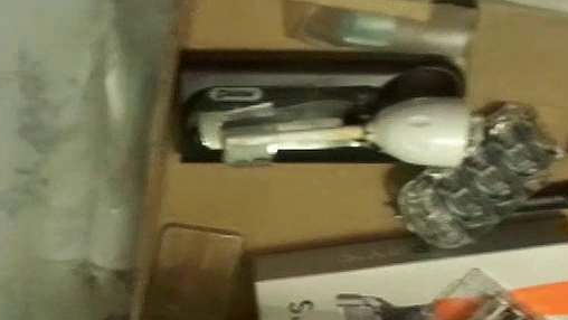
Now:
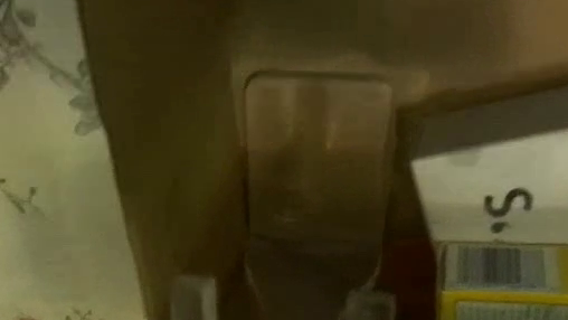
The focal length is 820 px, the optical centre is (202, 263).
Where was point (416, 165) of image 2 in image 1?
[257, 284]
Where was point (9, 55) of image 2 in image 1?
[24, 198]
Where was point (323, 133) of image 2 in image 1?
[201, 260]
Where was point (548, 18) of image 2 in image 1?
[324, 215]
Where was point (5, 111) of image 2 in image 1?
[9, 229]
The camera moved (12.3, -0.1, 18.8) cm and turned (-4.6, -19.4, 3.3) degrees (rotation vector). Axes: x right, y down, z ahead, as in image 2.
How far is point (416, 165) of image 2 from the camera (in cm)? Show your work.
Same point in image 1: (257, 284)
Lens distortion: small
Without the rotation = (257, 284) rotated by (4.6, 19.4, -3.3) degrees = (554, 204)
Shift in x = 554 - 416 = 138 px
Pixels from centre = 554 - 202 = 352 px
Depth = (focal length * move right - pixels from centre * move ahead) / shift = (820 * 12.3 - 352 * 18.8) / 138 = (10086 - 6617.6) / 138 = 3468.4 / 138 = 25.1 cm
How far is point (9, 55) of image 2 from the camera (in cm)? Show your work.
Same point in image 1: (24, 198)
Lens distortion: small
Without the rotation = (24, 198) rotated by (4.6, 19.4, -3.3) degrees = (299, 134)
Shift in x = 299 - 9 = 290 px
Pixels from centre = 299 - 202 = 97 px
Depth = (focal length * move right - pixels from centre * move ahead) / shift = (820 * 12.3 - 97 * 18.8) / 290 = (10086 - 1823.6) / 290 = 8262.4 / 290 = 28.5 cm
